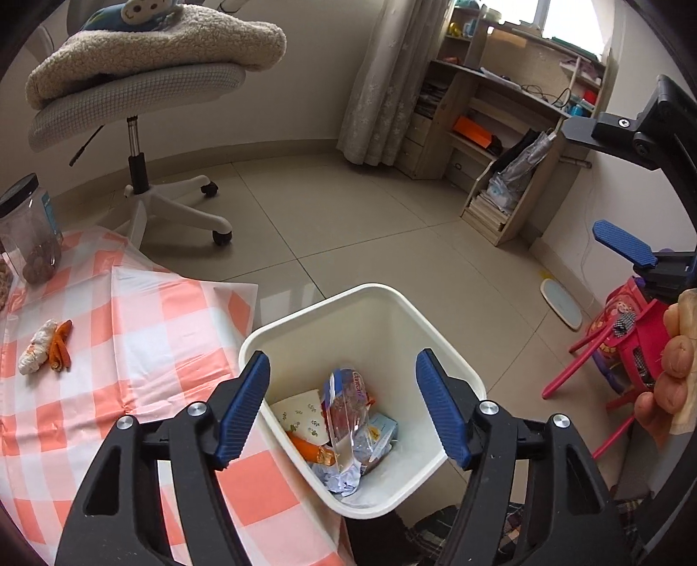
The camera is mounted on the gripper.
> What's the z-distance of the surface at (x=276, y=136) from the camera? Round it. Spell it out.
Forty-six inches
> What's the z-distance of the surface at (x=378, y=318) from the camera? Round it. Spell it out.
Fifteen inches
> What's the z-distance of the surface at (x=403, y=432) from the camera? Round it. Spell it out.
Seventeen inches
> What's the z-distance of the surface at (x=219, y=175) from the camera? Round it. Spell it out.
Forty inches
